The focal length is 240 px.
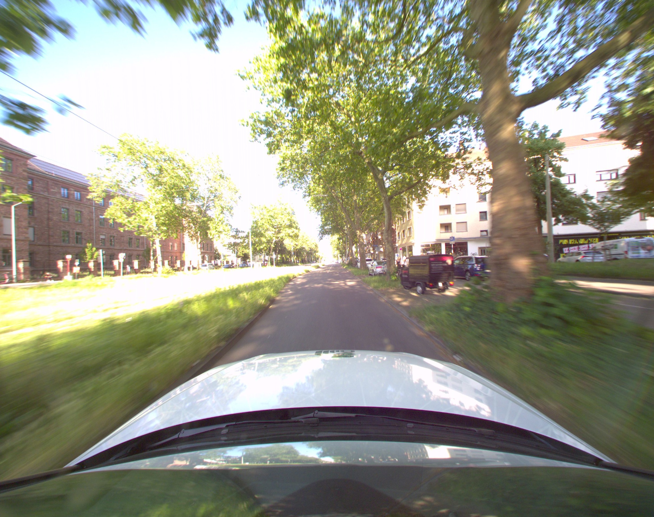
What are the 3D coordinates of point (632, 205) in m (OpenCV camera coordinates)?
(16.13, -2.73, 13.10)

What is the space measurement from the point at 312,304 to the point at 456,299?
463 cm

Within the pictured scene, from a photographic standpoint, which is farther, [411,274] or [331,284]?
[331,284]

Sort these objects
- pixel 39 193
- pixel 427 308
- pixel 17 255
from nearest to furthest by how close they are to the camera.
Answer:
pixel 427 308 → pixel 17 255 → pixel 39 193

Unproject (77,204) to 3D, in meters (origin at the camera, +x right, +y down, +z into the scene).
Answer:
(-44.93, -9.13, 43.35)

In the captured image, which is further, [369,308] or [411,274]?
[411,274]

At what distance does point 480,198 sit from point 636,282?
30990 millimetres

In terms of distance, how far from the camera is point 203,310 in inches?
239

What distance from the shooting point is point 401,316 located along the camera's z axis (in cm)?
633

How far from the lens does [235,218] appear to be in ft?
169

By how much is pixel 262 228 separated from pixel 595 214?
60080 millimetres

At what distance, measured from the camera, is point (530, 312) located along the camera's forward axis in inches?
143

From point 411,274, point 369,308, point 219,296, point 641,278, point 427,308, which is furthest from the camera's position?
point 641,278

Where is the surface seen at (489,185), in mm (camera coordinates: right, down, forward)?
(3108, -1381, 4807)

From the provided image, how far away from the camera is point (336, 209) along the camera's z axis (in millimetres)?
50566

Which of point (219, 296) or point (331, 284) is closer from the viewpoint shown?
point (219, 296)

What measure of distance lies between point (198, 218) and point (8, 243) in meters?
21.0

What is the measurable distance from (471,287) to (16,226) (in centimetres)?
4958

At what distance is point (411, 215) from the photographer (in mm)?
41925

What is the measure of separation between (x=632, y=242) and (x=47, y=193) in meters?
72.7

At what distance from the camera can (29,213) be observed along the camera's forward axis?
105 ft

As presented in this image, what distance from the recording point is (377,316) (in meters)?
6.38

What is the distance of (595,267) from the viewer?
14213 millimetres
